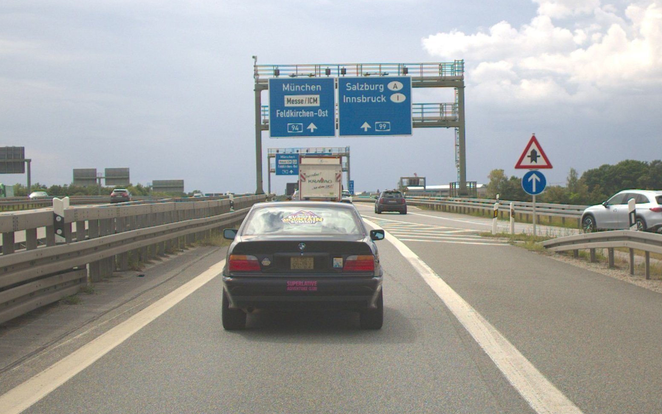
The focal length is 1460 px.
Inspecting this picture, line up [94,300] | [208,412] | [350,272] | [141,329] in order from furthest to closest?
[94,300] > [141,329] > [350,272] > [208,412]

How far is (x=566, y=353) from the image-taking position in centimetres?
1321

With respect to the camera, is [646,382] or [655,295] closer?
[646,382]

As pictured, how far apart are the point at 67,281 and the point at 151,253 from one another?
9.59 metres

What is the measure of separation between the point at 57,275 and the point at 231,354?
433 cm

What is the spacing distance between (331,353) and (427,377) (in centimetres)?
179

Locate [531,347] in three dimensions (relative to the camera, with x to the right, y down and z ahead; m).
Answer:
(1.88, 1.31, 13.62)

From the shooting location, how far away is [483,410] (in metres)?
9.91

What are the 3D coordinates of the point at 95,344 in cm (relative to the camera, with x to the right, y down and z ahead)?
(-224, 130, 1393)

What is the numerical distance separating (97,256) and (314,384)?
8.42 m

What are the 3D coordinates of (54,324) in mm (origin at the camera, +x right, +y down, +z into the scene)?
(-2980, 1262, 15765)

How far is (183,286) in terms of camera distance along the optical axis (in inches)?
865

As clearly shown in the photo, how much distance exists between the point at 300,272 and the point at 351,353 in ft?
3.28

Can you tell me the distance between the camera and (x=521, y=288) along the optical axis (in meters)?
21.4

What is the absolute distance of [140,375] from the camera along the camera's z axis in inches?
460

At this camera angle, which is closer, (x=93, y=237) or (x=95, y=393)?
(x=95, y=393)

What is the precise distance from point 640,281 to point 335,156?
5027 centimetres

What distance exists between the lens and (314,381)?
11288 mm

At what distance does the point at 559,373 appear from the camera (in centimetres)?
1178

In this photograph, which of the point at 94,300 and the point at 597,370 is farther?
the point at 94,300

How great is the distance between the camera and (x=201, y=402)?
33.7 feet

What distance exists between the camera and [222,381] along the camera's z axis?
11441 mm

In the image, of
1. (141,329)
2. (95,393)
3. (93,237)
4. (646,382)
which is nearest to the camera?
(95,393)
